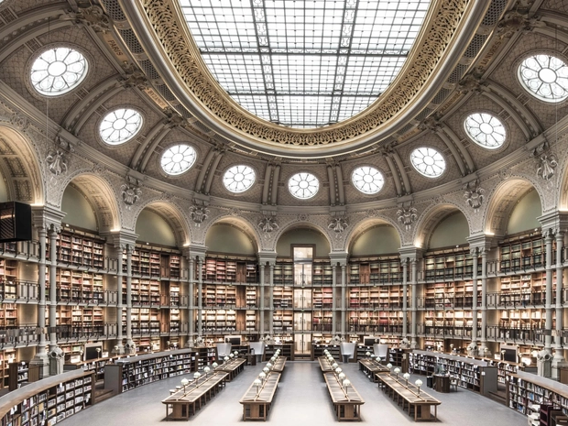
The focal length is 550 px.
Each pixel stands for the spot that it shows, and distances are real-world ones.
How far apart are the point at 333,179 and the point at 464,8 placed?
50.9 ft

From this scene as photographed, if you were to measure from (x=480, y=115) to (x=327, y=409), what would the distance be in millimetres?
13315

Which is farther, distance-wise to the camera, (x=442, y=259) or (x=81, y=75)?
(x=442, y=259)

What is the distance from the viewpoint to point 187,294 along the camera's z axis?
29.1m

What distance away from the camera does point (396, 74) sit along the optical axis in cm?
2239

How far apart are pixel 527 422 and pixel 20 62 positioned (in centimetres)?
1794

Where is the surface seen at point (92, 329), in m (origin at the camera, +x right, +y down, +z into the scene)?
(-7.93, 4.81, 22.75)

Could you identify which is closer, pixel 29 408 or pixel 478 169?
pixel 29 408

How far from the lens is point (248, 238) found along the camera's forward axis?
32896 millimetres

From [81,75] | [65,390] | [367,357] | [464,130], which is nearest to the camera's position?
[65,390]

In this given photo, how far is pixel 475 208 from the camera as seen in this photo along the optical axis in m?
25.3

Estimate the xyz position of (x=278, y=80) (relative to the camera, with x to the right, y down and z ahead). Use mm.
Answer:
(-252, -5679, 23354)

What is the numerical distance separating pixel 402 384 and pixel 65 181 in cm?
1431

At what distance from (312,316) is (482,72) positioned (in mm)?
18119

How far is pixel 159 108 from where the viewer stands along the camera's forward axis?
22801mm

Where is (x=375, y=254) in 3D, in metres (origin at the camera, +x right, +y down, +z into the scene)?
(5.39, 2.44, 32.17)

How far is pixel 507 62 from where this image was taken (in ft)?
59.3

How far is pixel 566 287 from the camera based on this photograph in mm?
19539

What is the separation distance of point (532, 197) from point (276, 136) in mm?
12335

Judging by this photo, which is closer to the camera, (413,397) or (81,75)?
(413,397)

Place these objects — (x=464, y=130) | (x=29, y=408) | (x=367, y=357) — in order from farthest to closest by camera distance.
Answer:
(x=367, y=357), (x=464, y=130), (x=29, y=408)

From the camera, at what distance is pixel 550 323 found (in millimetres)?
19536

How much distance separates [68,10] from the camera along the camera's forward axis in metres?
15.3
